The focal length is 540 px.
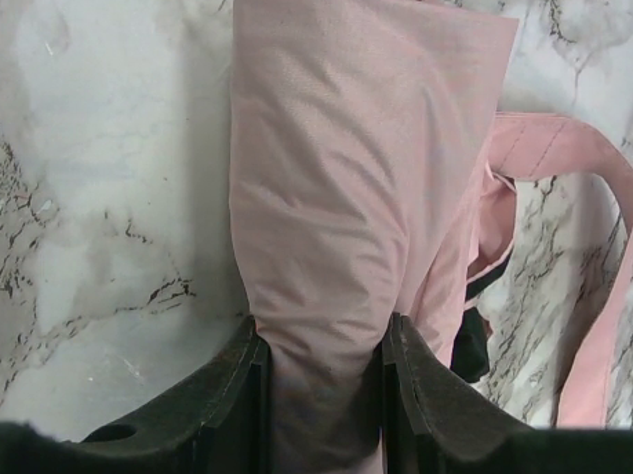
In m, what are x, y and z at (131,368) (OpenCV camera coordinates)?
(-0.054, 0.038, 0.160)

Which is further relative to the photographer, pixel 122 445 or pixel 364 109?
pixel 364 109

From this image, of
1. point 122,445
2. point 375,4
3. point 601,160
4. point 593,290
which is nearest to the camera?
point 122,445

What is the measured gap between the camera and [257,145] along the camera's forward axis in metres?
0.12

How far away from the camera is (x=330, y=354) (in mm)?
121

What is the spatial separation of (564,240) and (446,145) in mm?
105

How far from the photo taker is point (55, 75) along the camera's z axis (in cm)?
13.6

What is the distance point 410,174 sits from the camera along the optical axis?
0.399 ft

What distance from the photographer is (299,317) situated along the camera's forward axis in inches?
4.78

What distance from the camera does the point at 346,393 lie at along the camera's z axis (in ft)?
0.41

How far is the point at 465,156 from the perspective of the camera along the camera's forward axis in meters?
0.13

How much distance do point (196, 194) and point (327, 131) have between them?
5.4cm

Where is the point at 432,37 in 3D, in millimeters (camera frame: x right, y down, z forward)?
(25, -43, 116)

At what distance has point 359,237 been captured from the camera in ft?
0.39

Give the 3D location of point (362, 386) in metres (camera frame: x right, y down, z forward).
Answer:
(0.011, 0.035, 0.125)

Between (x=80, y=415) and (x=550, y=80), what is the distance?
0.18m

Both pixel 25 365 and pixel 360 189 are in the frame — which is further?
pixel 25 365

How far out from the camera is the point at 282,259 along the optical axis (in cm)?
12.2

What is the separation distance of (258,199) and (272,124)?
0.02 metres

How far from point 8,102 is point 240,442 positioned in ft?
0.33

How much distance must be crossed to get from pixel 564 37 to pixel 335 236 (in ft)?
0.40

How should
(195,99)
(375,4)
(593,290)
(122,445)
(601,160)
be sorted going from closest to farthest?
(122,445) < (375,4) < (195,99) < (601,160) < (593,290)

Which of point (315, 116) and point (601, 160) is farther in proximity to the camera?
point (601, 160)
